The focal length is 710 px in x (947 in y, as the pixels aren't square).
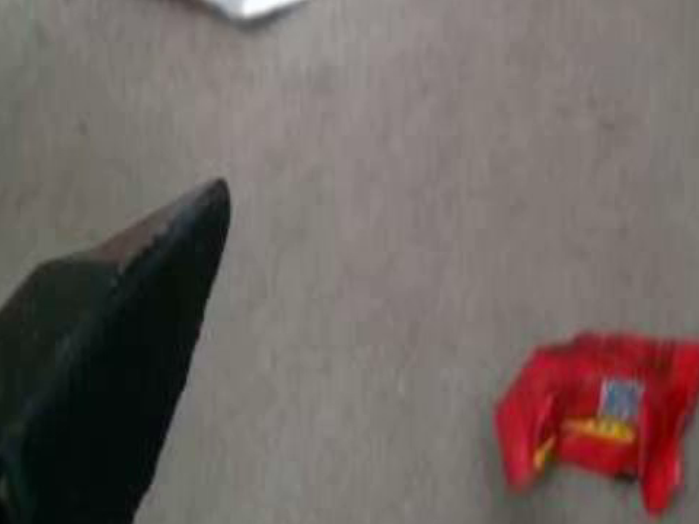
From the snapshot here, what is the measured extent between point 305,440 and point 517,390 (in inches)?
2.59

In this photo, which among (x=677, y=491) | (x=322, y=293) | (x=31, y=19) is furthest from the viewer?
(x=31, y=19)

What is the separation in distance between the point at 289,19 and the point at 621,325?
14.9 cm

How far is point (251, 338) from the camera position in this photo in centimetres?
23.8

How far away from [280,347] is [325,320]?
0.050 feet

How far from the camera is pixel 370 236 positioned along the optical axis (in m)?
0.241

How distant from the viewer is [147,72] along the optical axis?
0.278 metres

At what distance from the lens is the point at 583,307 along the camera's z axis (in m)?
0.221

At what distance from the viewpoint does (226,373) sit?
23.6 cm

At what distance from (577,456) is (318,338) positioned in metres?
0.086

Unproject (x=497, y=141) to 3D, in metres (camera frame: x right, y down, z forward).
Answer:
(0.052, -0.032, 0.243)

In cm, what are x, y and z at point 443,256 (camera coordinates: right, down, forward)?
(3.1, -0.1, 23.4)

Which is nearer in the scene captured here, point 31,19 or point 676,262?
point 676,262

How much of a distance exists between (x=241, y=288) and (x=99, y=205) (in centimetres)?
5.7

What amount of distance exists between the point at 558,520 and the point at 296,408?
8.4 cm

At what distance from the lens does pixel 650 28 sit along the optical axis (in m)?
0.246

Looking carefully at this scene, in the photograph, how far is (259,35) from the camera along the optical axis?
0.274m

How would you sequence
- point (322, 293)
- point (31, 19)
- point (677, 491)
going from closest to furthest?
point (677, 491) < point (322, 293) < point (31, 19)

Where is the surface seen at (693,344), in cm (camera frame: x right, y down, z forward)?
(10.9, 2.0, 21.1)

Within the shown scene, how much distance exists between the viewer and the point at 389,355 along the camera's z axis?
0.748ft

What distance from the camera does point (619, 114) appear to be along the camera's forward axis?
0.780 feet

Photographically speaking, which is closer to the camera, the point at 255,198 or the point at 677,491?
the point at 677,491
